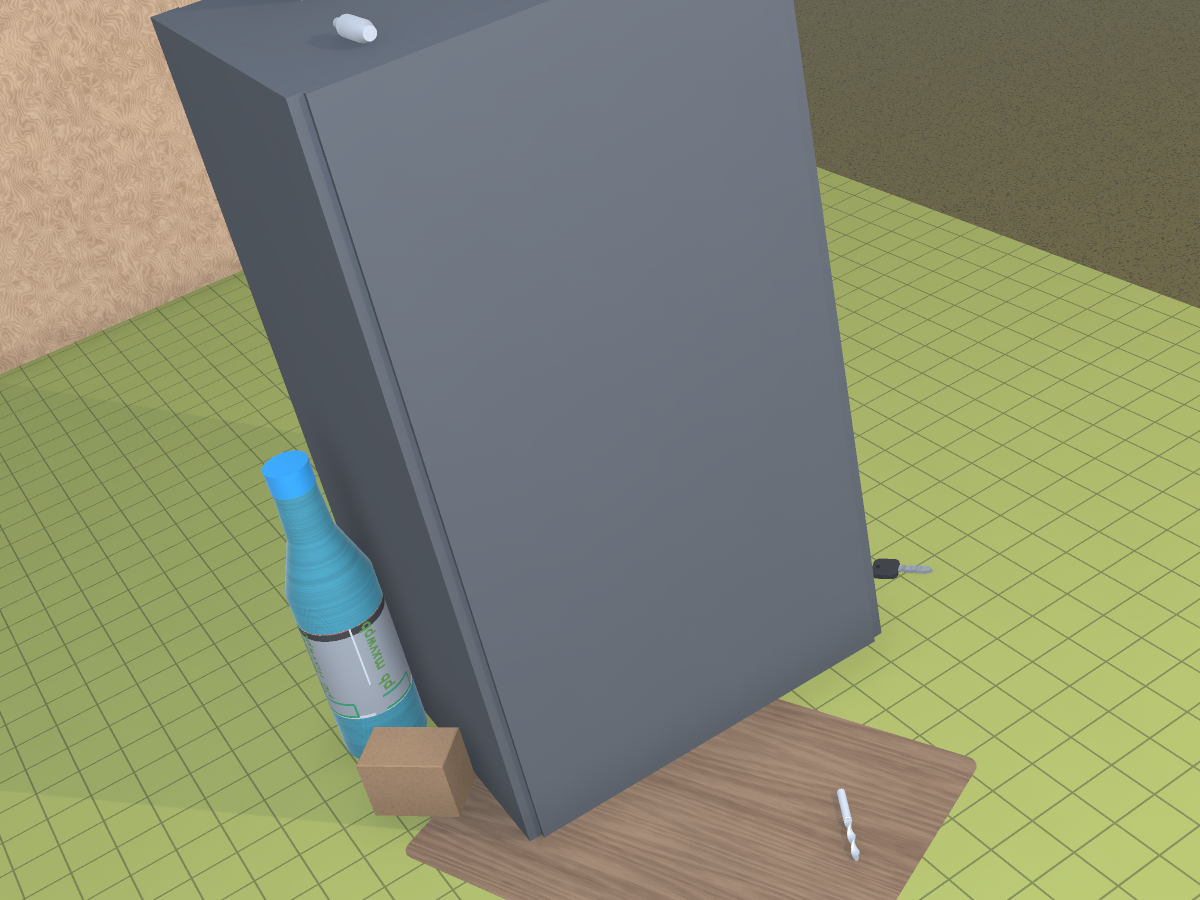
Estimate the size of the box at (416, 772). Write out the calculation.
Physical size ≈ 7.6 cm
Opposite edges: (358, 772), (473, 772)
Apparent size = 473 − 358 = 115 px
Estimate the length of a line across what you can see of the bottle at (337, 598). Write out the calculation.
Physical size ≈ 5.8 cm
Opposite edges: (294, 616), (378, 582)
Apparent size = √((378 − 294)² + (616 − 582)²) = 91 px
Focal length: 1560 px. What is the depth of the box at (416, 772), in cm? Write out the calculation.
Distance from the camera = focal length × physical size / apparent size = 1560 × 7.6 / 115 = 103.1 cm
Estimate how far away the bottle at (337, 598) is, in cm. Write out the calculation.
Distance from the camera = focal length × physical size / apparent size = 1560 × 5.8 / 91 = 99.4 cm
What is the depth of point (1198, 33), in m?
3.397
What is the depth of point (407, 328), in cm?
79.6
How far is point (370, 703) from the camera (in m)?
1.052
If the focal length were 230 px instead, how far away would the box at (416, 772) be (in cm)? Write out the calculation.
Distance from the camera = focal length × physical size / apparent size = 230 × 7.6 / 115 = 15.2 cm
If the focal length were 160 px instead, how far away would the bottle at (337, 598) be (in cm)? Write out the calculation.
Distance from the camera = focal length × physical size / apparent size = 160 × 5.8 / 91 = 10.2 cm
